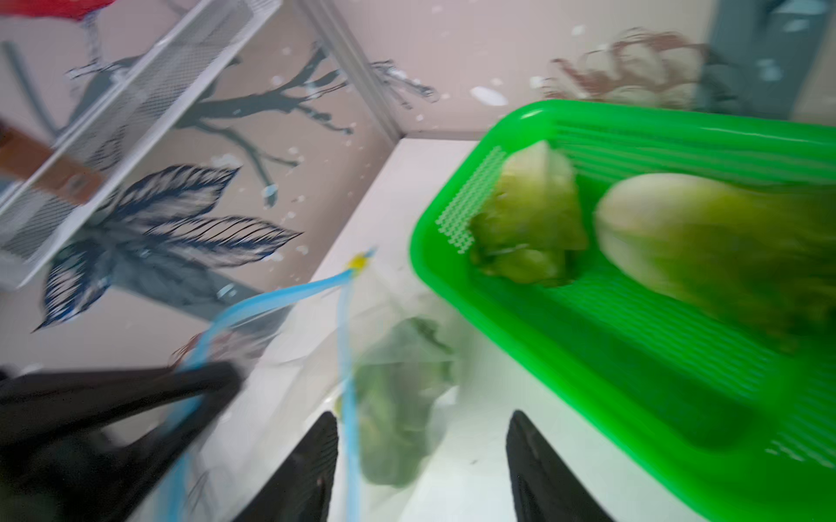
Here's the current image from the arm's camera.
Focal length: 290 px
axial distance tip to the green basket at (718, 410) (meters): 0.105
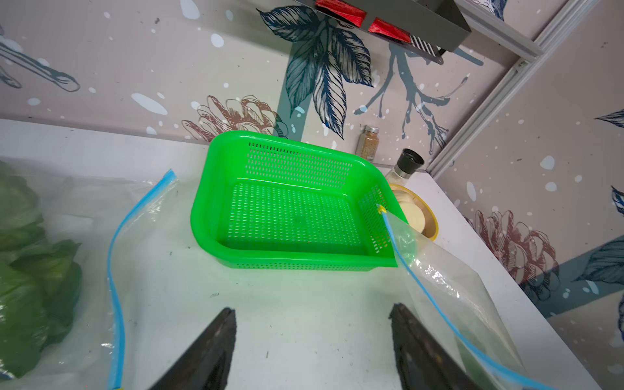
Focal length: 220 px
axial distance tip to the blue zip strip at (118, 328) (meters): 0.091
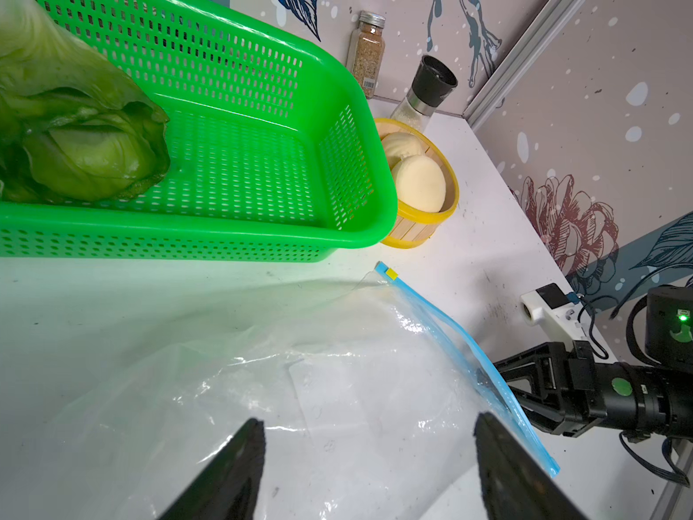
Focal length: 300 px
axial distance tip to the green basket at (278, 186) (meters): 0.292
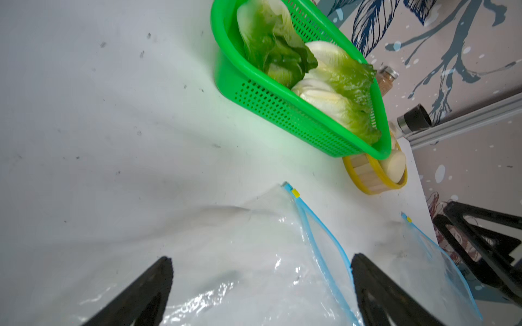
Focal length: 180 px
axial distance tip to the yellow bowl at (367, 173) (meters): 0.278
